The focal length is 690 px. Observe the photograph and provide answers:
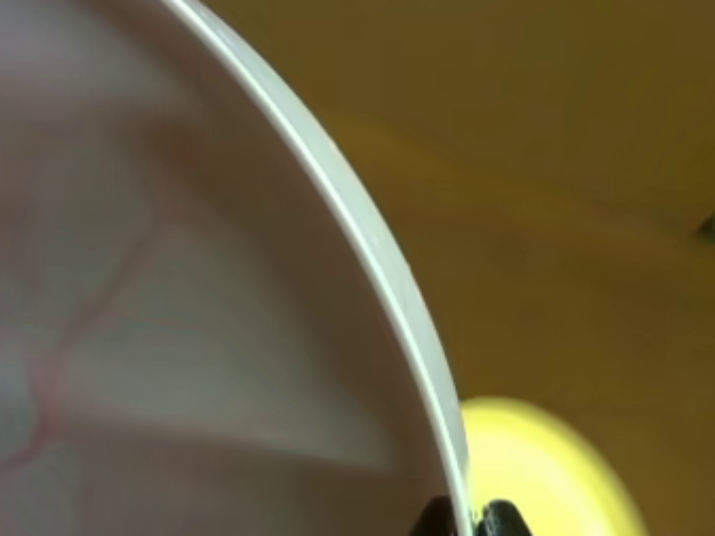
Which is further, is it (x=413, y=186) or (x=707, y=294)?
(x=707, y=294)

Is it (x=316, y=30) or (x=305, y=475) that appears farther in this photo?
(x=316, y=30)

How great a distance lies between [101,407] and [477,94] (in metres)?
0.509

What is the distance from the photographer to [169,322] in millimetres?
139

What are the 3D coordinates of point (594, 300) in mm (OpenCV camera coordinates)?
(217, 30, 607)

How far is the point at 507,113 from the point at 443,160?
0.072 m

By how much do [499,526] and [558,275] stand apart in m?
0.549

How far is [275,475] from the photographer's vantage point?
132mm

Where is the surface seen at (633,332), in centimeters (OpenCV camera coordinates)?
(25.3, 5.9, 60.4)

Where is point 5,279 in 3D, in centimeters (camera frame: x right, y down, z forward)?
(-6.9, 0.2, 14.9)

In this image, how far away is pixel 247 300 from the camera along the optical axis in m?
0.128

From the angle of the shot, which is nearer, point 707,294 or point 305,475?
point 305,475

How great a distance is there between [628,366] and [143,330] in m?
0.510

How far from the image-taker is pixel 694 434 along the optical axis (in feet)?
1.810

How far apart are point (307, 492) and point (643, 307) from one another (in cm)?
58.7

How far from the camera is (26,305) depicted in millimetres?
149

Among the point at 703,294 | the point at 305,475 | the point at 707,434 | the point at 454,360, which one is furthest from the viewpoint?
the point at 703,294

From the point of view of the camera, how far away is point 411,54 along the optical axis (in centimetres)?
55.6

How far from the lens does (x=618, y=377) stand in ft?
1.803

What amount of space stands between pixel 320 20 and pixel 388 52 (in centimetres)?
6.0

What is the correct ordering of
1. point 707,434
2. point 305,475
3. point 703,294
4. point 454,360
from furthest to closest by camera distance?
1. point 703,294
2. point 707,434
3. point 454,360
4. point 305,475

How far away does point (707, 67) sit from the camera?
0.602 m

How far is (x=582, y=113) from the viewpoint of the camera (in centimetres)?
62.8
